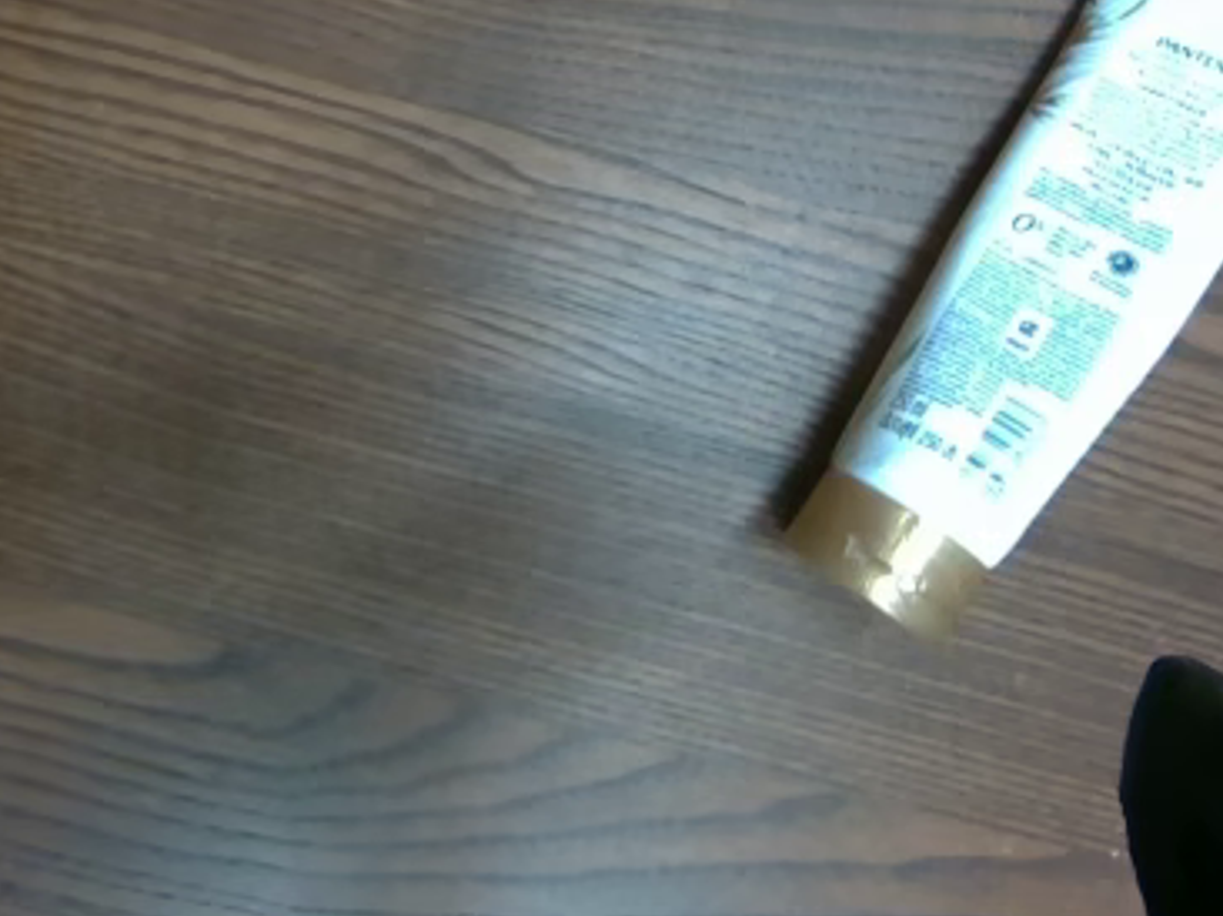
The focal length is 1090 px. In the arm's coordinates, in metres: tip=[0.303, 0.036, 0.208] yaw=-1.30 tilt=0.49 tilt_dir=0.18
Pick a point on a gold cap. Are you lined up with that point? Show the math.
Gold cap: at (890, 559)
Spot straight below the gripper: (494, 476)
Offset right in the image ≈ 0.098 m
Offset up in the image ≈ -0.017 m
Image right, in the arm's axes = (cos(yaw), sin(yaw)) = (cos(-1.30), sin(-1.30)) = (0.267, -0.964)
Image up, in the arm's axes = (-sin(yaw), cos(yaw)) = (0.964, 0.267)
Move = offset right · image right + offset up · image up = 0.098 · (0.267, -0.964) + (-0.017) · (0.964, 0.267) = (0.010, -0.099) m
New position = tip + move = (0.303, 0.036) + (0.010, -0.099) = (0.313, -0.063) m
Distance to move = √(0.010² + (-0.099)²) = 0.100 m
Lined up (within 0.02 m)? 0.100 ≥ 0.02, so no
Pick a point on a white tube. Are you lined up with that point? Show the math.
White tube: at (1217, 51)
Spot straight below the gripper: (494, 476)
Offset right in the image ≈ 0.192 m
Offset up in the image ≈ 0.117 m
Image right, in the arm's axes = (cos(yaw), sin(yaw)) = (cos(-1.30), sin(-1.30)) = (0.267, -0.964)
Image up, in the arm's axes = (-sin(yaw), cos(yaw)) = (0.964, 0.267)
Move = offset right · image right + offset up · image up = 0.192 · (0.267, -0.964) + 0.117 · (0.964, 0.267) = (0.164, -0.154) m
New position = tip + move = (0.303, 0.036) + (0.164, -0.154) = (0.467, -0.118) m
Distance to move = √(0.164² + (-0.154)²) = 0.225 m
Lined up (within 0.02 m)? 0.225 ≥ 0.02, so no
